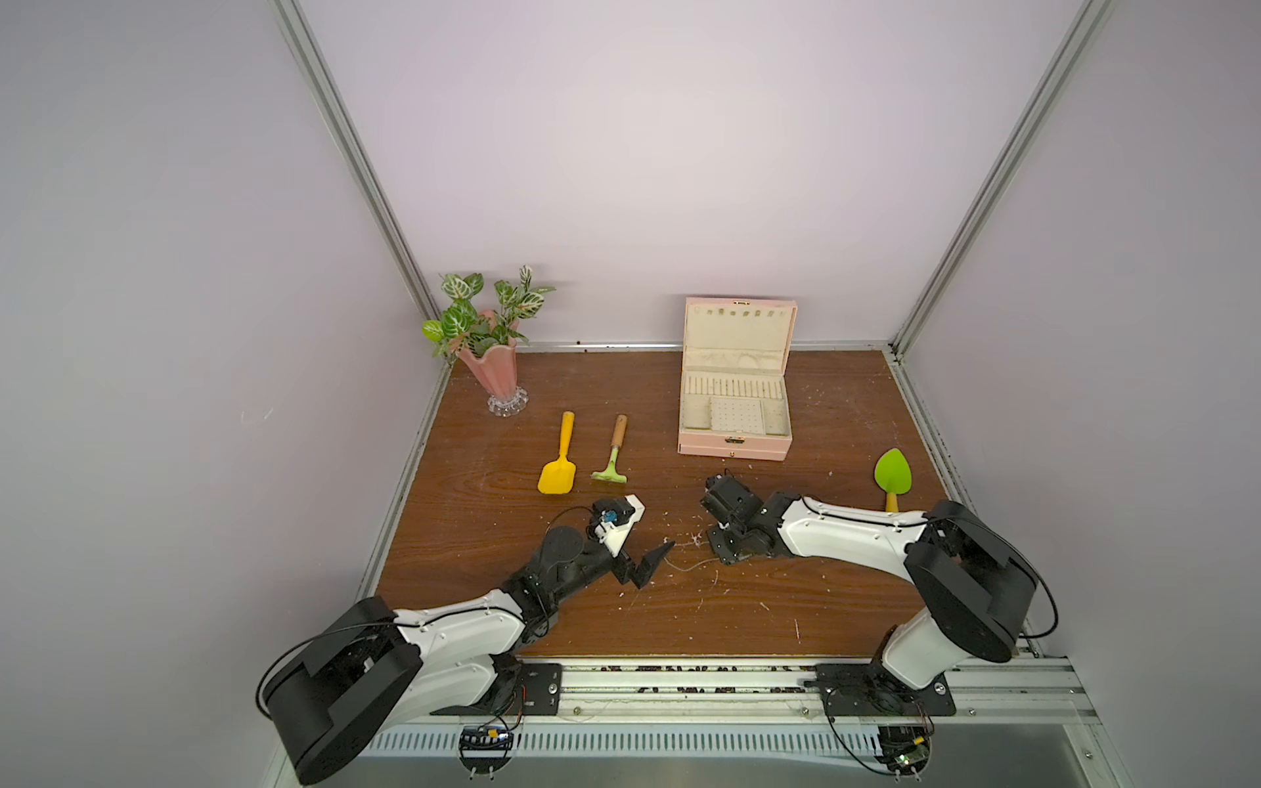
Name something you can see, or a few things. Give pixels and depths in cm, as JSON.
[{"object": "pink jewelry box", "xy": [736, 397], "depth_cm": 104.9}, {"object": "plant in pink vase", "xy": [488, 341], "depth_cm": 96.6}]
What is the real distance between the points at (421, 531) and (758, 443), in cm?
69.6
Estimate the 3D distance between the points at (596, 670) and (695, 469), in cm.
41.6
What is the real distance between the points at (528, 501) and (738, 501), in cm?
45.9
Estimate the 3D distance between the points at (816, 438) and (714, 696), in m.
0.557
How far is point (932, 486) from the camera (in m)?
0.983
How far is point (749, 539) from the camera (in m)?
0.656
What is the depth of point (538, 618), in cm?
63.4
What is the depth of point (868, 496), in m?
0.971
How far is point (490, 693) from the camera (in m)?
0.646
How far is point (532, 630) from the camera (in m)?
0.634
